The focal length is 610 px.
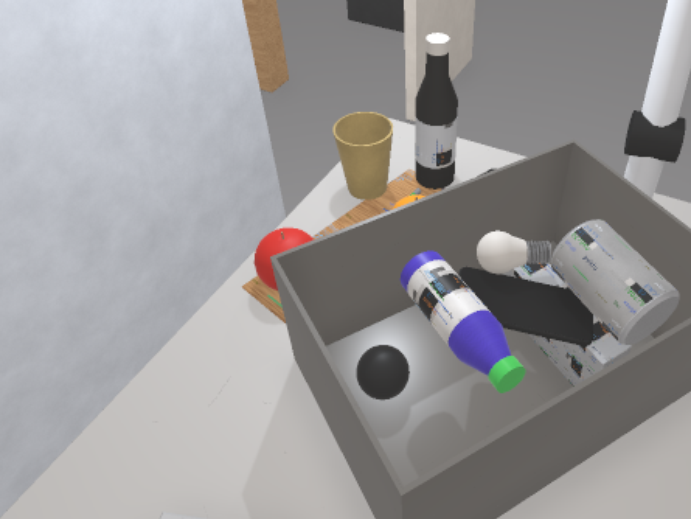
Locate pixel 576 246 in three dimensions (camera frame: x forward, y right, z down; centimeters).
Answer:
(58.0, 22.9, -1.2)

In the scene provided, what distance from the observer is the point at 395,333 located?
0.732 m

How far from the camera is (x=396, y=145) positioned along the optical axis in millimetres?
989

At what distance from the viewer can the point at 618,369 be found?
48.5 cm

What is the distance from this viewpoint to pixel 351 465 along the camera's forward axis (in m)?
0.611

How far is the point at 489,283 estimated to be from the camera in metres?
0.631

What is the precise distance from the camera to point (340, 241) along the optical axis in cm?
62.4

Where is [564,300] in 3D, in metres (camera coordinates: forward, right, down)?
(0.616, 0.228, 0.043)

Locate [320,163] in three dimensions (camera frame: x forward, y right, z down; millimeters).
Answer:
(2090, -80, -326)

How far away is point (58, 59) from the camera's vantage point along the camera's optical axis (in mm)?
823

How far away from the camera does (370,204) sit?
895mm

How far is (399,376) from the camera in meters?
0.641
